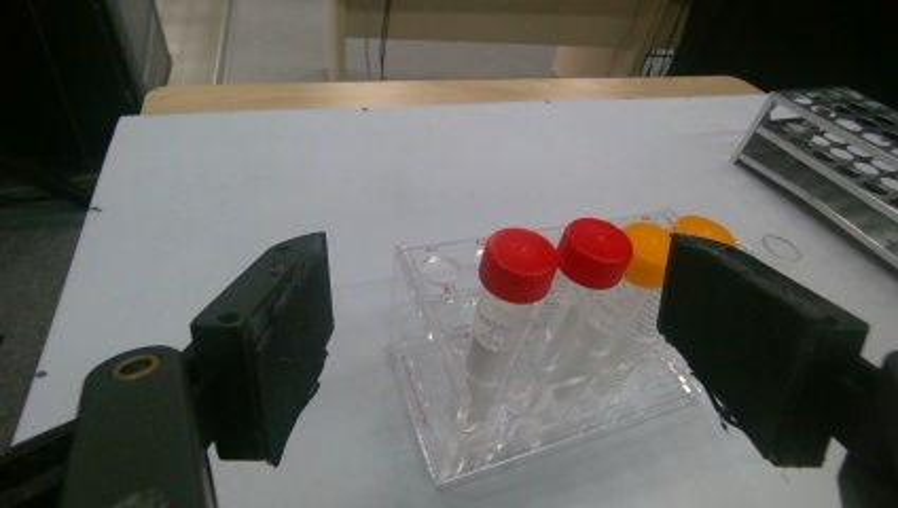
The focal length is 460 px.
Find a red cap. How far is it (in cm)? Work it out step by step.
Position in the image: (519, 263)
Edge pixels: (482, 254), (551, 276)
Size in the image = sqrt((551 - 482)**2 + (276 - 254)**2) = 72 px
Physical size ~ 1.9 cm
Depth = focal length * physical size / size in the image = 460 * 1.9 / 72 = 12.1 cm
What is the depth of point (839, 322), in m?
0.064
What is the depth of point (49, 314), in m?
1.012
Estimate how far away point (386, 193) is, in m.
0.346
